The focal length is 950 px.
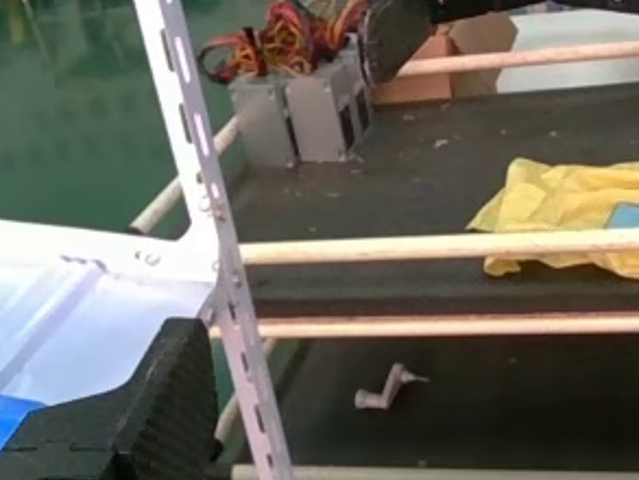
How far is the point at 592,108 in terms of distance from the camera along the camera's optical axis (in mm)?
1585

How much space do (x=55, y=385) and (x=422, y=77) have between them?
1.263 m

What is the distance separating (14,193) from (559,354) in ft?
9.664

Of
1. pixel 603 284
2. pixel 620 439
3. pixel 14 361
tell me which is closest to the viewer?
pixel 14 361

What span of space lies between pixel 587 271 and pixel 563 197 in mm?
129

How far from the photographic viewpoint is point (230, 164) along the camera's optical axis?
1597 millimetres

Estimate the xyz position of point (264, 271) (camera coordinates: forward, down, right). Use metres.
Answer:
(1.278, 0.043, -0.067)

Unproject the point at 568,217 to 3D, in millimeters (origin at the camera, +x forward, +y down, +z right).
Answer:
(1190, -30, 320)

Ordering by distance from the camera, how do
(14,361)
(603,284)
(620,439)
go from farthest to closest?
(620,439), (603,284), (14,361)

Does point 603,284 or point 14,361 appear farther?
point 603,284

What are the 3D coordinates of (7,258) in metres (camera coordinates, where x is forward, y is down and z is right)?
(0.737, 0.015, -0.225)

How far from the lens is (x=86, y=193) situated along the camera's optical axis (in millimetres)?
3980

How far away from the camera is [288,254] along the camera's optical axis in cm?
122.7

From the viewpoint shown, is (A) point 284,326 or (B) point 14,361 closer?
(B) point 14,361

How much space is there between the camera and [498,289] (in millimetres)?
1153

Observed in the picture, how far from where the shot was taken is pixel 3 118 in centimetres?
466.6

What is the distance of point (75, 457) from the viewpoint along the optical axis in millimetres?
121

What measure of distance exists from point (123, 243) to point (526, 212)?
65.0cm

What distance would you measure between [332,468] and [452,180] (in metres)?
0.469

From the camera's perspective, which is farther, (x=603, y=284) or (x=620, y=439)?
(x=620, y=439)

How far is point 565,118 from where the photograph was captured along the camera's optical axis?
5.135 feet

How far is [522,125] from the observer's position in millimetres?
1571

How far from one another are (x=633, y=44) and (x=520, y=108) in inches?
9.53
